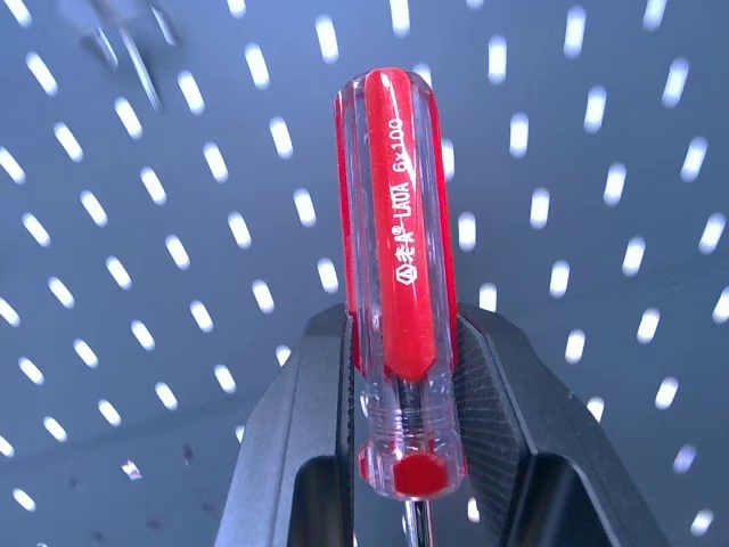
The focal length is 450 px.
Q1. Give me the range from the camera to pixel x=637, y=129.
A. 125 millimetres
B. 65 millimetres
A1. A

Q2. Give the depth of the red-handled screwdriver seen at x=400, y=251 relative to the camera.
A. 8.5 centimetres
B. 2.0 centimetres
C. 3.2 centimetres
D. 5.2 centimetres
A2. A

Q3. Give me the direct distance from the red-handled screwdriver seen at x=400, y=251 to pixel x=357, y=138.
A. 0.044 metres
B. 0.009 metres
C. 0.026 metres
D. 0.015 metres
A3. C

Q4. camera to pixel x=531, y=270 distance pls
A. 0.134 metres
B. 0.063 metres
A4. A

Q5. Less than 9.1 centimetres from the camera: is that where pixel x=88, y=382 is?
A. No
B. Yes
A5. A

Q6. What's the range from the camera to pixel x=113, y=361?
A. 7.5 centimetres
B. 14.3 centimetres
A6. B

